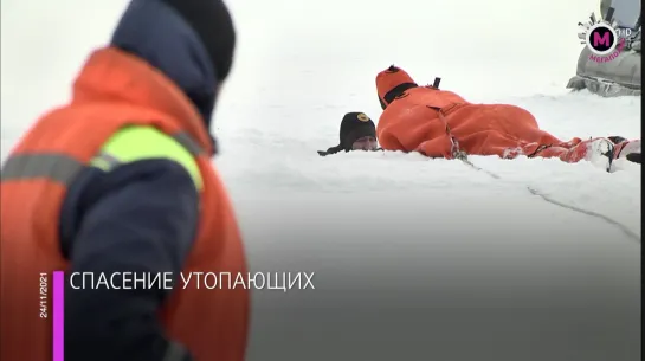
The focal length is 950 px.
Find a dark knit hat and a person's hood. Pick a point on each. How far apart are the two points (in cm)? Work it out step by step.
Dark knit hat: pixel (352, 131), depth ~ 490.9 cm
Person's hood: pixel (392, 84), depth ~ 491.5 cm
Difference in the image plane ~ 32.0 cm
Depth difference = 491.5 - 490.9 = 0.6 cm
Straight-line distance = sqrt(difference in the image plane**2 + depth difference**2) = sqrt(32.0**2 + 0.6**2) = 32.0 cm
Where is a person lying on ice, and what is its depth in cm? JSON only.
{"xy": [476, 127], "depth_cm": 494.5}
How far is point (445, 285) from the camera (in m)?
4.722
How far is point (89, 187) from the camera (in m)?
3.537
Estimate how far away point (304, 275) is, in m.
4.689
